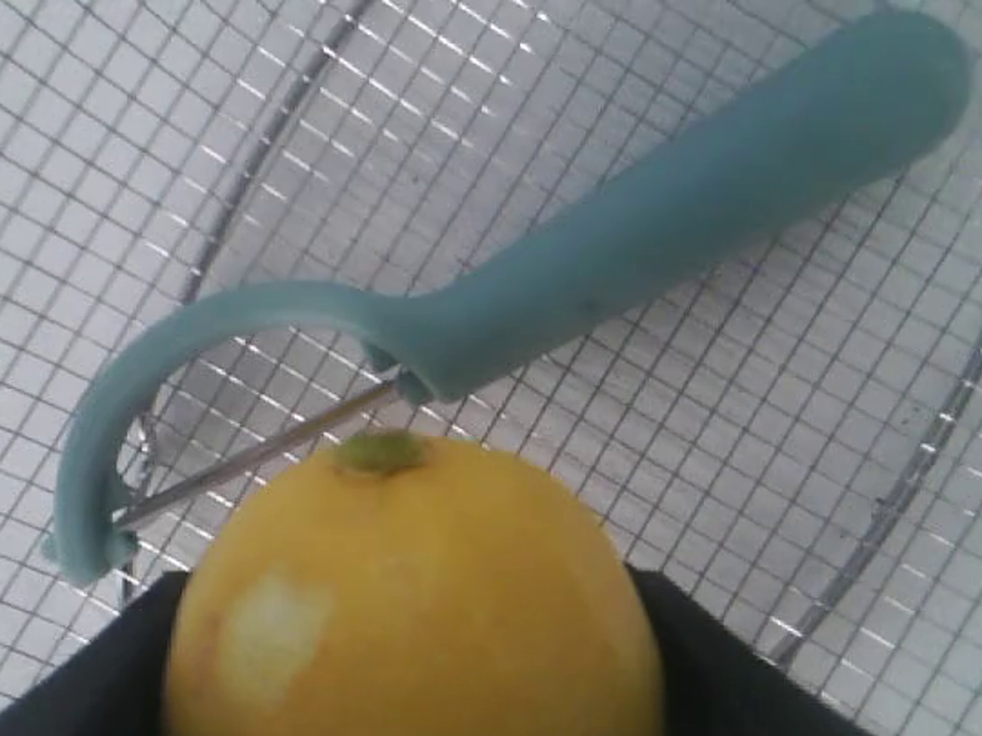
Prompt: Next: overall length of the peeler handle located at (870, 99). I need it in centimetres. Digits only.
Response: 10

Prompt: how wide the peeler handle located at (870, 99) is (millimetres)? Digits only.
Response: 21

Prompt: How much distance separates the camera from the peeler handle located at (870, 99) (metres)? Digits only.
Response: 0.14

